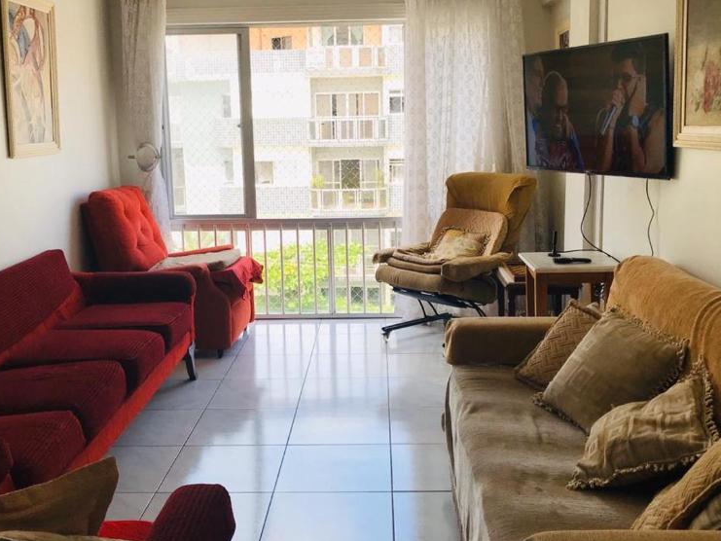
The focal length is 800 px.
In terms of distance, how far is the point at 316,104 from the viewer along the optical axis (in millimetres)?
5699

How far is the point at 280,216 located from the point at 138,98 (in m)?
1.28

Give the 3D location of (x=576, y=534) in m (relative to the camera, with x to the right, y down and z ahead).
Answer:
(0.42, 0.52, 1.59)

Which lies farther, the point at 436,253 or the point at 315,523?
the point at 436,253

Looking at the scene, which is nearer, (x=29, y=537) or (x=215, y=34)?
(x=29, y=537)

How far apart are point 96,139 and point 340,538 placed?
11.4 feet

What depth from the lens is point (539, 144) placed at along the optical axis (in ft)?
14.6

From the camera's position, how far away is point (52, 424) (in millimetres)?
2677

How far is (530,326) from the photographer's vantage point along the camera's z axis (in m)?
3.12

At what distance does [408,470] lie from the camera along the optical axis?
329 cm

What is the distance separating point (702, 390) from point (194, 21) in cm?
442

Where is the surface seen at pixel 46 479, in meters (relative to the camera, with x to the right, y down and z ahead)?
(-0.97, 0.64, 2.48)

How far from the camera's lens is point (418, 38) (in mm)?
5290

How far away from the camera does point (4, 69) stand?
3.91m

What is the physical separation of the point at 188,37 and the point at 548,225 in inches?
111

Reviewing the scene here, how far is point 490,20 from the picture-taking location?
17.2 feet

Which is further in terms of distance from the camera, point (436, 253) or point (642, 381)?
point (436, 253)

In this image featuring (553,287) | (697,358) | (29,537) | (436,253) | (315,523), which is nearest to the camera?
(29,537)

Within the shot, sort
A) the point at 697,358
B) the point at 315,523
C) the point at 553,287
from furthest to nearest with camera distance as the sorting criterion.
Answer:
the point at 553,287, the point at 315,523, the point at 697,358

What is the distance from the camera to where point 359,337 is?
5347 mm

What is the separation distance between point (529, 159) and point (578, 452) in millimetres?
2596

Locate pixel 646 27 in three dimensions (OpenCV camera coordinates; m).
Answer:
(1.23, -1.05, 3.45)

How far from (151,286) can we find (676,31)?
2.88 metres
